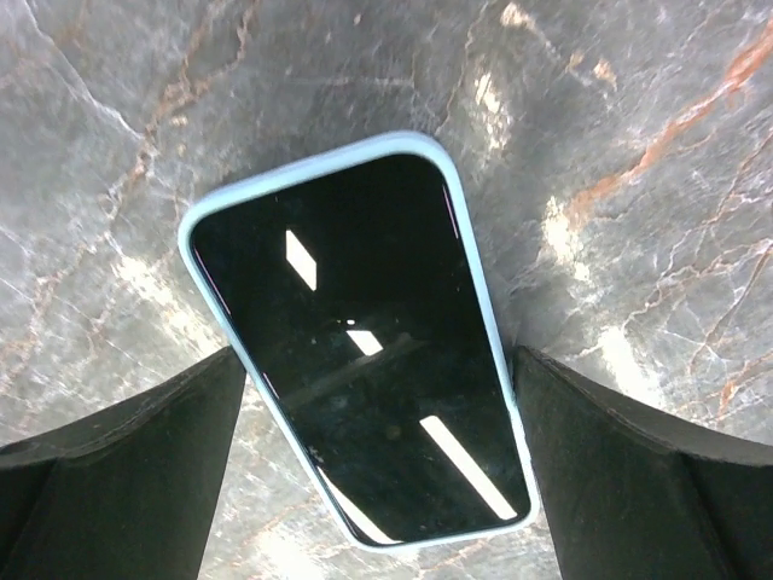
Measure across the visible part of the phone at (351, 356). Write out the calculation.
Real size ≈ 7.7 cm
Opposite edges: (254, 381), (494, 320)
Apparent size = √((494 − 254)² + (381 − 320)²) = 248 px
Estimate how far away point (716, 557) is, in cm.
6.3
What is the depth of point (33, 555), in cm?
6.2
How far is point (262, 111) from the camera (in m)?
0.119
